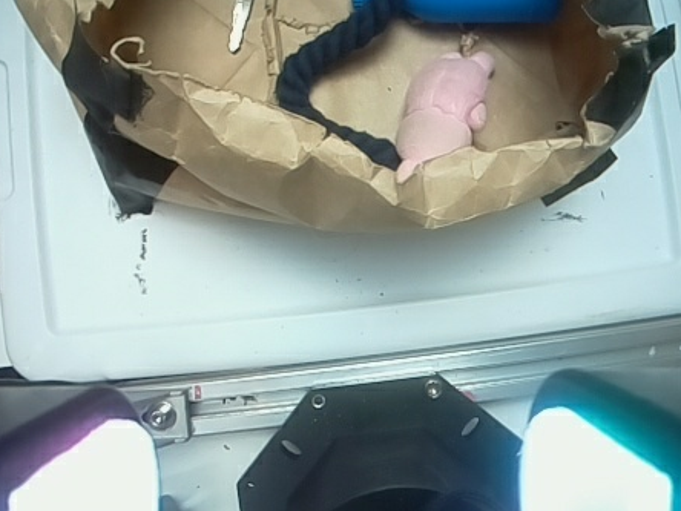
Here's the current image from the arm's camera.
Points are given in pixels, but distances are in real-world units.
[INFO] range the point at (x=460, y=235) to the point at (x=626, y=352): 0.117 m
[INFO] measured distance the point at (x=542, y=26) to the point at (x=597, y=342): 0.182 m
[INFO] measured distance the point at (x=94, y=189) to the point at (x=513, y=134): 0.241 m
